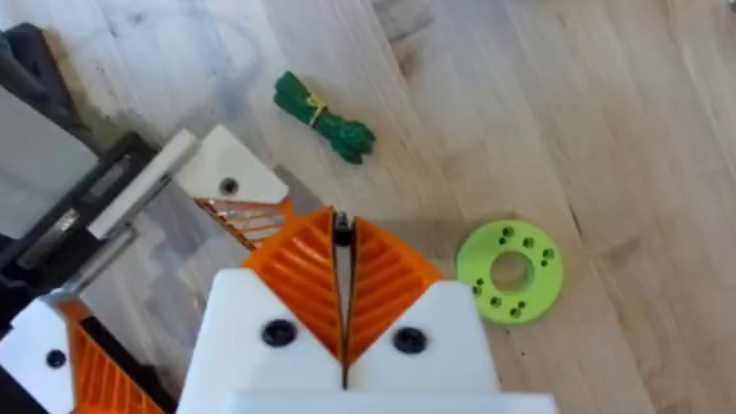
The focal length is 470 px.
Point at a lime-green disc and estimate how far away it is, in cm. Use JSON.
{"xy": [511, 307], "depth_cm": 40.9}
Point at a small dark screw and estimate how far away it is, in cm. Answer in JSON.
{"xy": [279, 333], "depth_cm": 13.9}
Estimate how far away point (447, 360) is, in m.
0.132
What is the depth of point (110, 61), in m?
0.439
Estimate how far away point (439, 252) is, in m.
0.430
